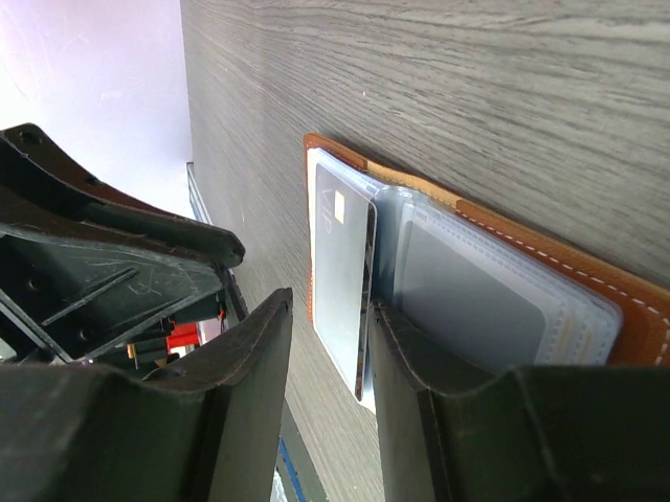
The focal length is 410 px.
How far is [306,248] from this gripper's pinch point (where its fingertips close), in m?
0.084

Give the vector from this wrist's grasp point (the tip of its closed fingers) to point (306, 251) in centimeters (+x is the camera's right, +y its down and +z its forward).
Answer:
(-1.4, -1.8, 8.1)

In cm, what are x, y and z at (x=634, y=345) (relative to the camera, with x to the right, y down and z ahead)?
(5.3, 1.7, 7.2)

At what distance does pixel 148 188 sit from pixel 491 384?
29.84 inches

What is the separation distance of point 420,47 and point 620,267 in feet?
0.263

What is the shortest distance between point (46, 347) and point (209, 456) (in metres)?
0.162

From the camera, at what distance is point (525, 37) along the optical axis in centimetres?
8.7

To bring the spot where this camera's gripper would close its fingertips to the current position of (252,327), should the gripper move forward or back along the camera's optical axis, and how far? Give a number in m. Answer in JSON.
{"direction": "back", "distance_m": 0.045}

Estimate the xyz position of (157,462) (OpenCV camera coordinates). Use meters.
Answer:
(-0.020, 0.024, 0.046)

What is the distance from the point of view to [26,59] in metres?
0.541

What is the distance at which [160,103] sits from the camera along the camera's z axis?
0.638 meters

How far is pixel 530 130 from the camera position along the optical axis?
0.089m

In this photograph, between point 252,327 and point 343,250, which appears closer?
point 252,327

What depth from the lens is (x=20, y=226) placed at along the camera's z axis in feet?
0.509

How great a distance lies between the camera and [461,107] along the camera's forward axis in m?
0.107

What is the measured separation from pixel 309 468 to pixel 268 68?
271 millimetres

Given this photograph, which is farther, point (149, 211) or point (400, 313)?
point (149, 211)

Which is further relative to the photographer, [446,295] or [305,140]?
[305,140]

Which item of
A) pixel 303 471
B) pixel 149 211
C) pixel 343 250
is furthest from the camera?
pixel 303 471

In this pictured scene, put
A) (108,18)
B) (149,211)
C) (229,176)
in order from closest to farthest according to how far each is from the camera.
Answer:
(149,211)
(229,176)
(108,18)

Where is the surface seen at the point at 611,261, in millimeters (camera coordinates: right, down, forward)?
(52, 2, 77)

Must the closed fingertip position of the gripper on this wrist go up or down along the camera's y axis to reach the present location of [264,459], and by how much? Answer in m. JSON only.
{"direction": "down", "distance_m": 0.031}

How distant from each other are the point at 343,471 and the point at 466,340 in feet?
0.532

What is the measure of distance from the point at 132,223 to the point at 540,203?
0.165m

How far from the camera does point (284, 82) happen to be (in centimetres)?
22.4

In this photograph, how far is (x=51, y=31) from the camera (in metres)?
0.536

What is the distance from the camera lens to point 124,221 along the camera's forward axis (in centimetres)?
18.3
